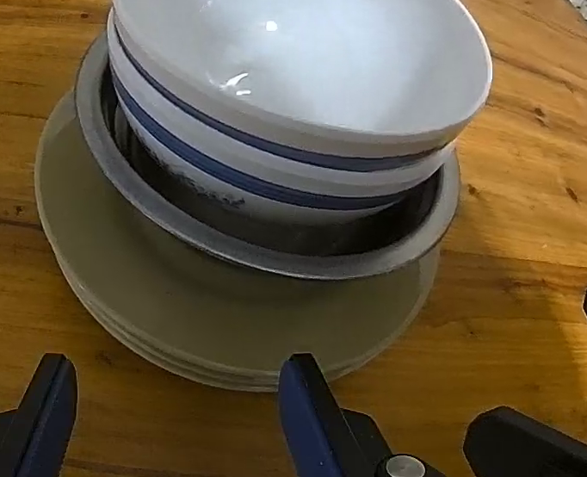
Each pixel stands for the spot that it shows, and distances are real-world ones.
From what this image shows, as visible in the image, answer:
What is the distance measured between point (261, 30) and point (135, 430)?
0.14 meters

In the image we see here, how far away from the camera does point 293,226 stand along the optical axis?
0.454 feet

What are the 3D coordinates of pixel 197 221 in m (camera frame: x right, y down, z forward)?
(-0.023, -0.004, 0.127)

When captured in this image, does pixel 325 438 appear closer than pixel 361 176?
Yes

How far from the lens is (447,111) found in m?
0.14

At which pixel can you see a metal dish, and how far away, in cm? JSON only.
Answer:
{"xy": [262, 249], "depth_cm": 12.9}

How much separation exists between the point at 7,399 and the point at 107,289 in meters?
0.05

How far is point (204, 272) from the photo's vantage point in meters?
0.15

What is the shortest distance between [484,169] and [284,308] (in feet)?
0.61

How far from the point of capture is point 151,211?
125mm

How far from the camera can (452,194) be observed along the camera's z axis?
16.8cm

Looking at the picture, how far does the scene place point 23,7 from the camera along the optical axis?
25.3cm

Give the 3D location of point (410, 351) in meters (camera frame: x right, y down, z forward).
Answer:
(0.048, 0.044, 0.205)

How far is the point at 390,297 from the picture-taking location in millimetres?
174

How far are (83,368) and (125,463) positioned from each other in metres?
0.04

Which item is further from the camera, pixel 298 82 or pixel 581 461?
pixel 298 82

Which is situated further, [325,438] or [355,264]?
[355,264]

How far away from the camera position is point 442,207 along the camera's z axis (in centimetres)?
16.2
